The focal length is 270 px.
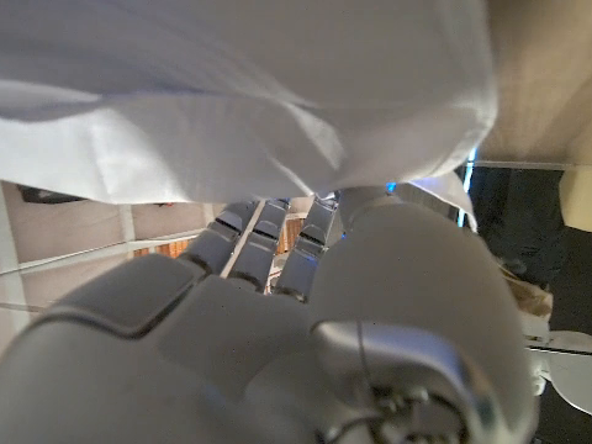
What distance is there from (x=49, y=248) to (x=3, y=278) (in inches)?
2.62

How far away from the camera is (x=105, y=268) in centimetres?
52.7

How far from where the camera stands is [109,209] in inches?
20.61

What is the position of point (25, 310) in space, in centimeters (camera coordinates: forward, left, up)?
(45.0, 44.2, -13.4)

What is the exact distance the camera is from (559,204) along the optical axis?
1341 mm

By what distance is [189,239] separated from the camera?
655 millimetres

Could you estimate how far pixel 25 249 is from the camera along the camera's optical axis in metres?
0.441

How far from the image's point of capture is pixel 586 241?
127.0 cm

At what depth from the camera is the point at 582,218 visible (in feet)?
4.219

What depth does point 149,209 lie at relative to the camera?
0.580m

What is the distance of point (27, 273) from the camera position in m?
0.446

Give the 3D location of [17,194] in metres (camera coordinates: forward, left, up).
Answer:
(0.429, 0.427, 0.039)

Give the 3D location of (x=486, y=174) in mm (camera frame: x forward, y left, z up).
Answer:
(1486, -1036, 237)
